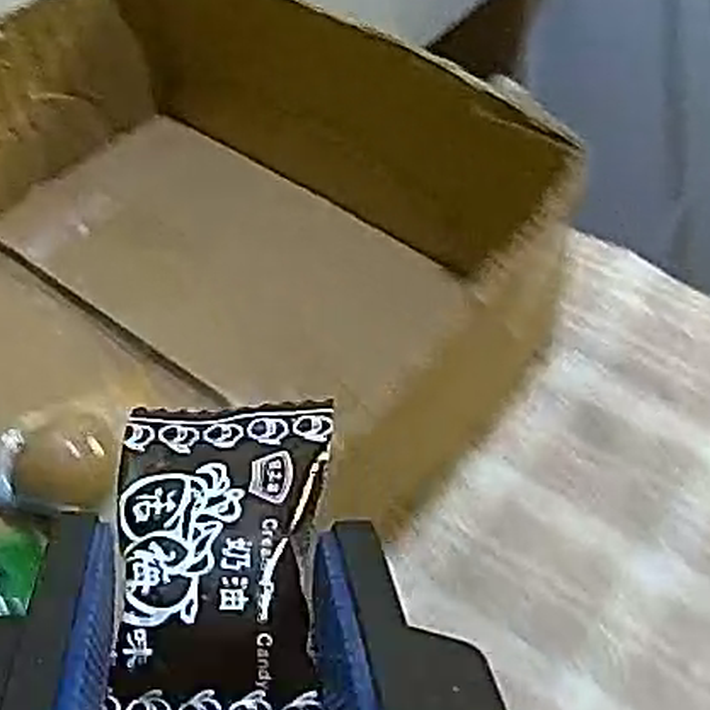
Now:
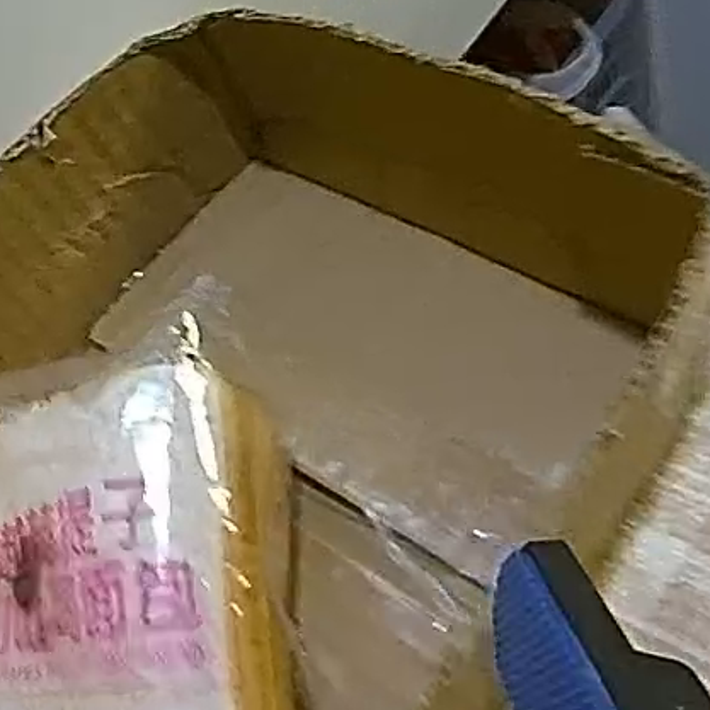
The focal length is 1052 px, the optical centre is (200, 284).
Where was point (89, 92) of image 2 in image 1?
[38, 8]
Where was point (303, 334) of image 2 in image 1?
[186, 252]
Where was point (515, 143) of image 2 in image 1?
[411, 107]
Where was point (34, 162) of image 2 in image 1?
out of view
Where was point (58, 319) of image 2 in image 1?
out of view
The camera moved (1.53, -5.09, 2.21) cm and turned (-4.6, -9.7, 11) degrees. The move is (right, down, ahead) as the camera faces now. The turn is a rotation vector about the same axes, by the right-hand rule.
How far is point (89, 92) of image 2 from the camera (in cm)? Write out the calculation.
Same point in image 1: (38, 8)
Lens distortion: too large to triangulate
Estimated depth ≈ 28.5 cm
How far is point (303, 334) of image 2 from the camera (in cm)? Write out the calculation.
Same point in image 1: (186, 252)
Lens distortion: small
Corrected for the turn = (186, 252) rotated by (4.6, 9.7, -11) degrees = (351, 153)
Disparity in y = 153 - 334 = -181 px
Pixels from centre = 153 - 284 = -131 px
Depth = (focal length × move down - pixels from centre × move ahead) / disparity = (1052 × (-5.09) - (-131) × 2.21) / (-181) = (-5354.68 - (-289.51)) / (-181) = -5065.17 / (-181) = 28.0 cm
